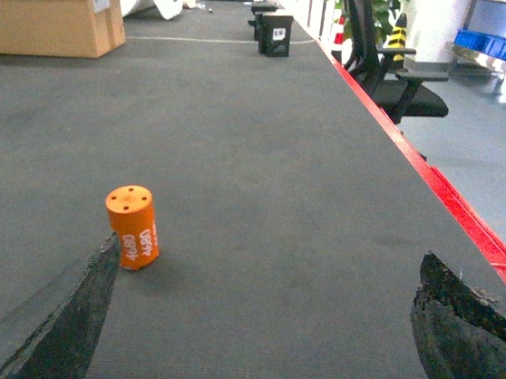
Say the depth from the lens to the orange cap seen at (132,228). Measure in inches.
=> I'd estimate 13.9 inches.
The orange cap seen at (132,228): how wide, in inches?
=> About 1.6 inches across.
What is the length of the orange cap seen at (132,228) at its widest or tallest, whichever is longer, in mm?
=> Approximately 87 millimetres.
